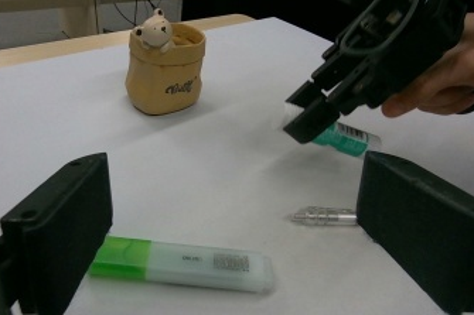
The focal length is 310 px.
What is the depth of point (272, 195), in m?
0.268
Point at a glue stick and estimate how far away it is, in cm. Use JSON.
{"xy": [344, 137], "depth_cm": 26.0}
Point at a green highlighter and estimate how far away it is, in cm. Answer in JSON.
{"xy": [184, 263], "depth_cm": 19.3}
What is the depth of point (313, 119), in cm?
24.0
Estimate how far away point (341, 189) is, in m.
0.285
